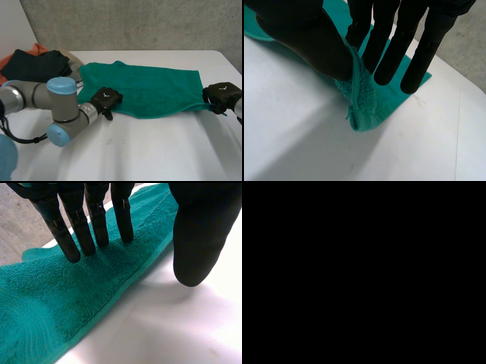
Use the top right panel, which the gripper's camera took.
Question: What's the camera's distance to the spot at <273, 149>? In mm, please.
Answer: 146

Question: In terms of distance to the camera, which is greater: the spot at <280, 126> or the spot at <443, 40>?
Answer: spot at <443, 40>

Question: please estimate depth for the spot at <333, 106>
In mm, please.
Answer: 211

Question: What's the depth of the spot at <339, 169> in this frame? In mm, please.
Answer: 160

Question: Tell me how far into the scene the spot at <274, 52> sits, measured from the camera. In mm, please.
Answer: 229

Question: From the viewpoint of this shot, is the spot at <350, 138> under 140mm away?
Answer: no

